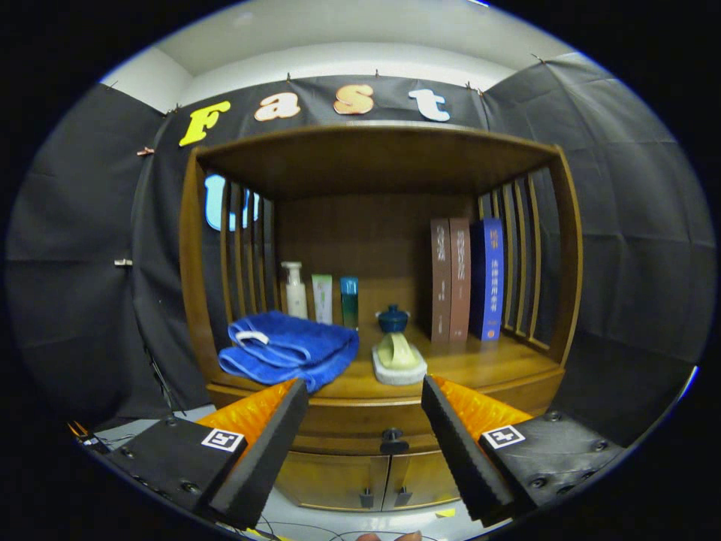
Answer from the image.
Query: The folded blue towel near column 291, row 349 — depth in centimeters?
Result: Approx. 31.2 centimeters
Query: What depth would a depth sensor at the camera report for the scrub brush near column 399, row 359 in centimeters?
Result: Approx. 30.3 centimeters
Query: The small blue lidded pot near column 393, row 318 vs the surface at column 164, row 359: is the first one nearer the camera? Answer yes or no.
Result: Yes
Query: Let me check the distance from the white pump bottle near column 293, row 288 to the small blue lidded pot near column 393, row 318. (Unit: centimeters)
Result: Approx. 22.1 centimeters
Query: Distance from camera to the white pump bottle near column 293, row 288 minus distance to the countertop near column 478, row 364: what is it in centimeters?
Result: Approx. 18.1 centimeters
Query: the surface at column 176, row 197 further from lens than the surface at column 236, row 364
Answer yes or no.
Result: Yes
Query: i need the depth for the surface at column 550, row 154
(Unit: centimeters)
Result: Approx. 24.7 centimeters
Query: From the camera's viewpoint, is the surface at column 169, row 281 closer in than the surface at column 204, row 307? Answer yes or no.
Result: No
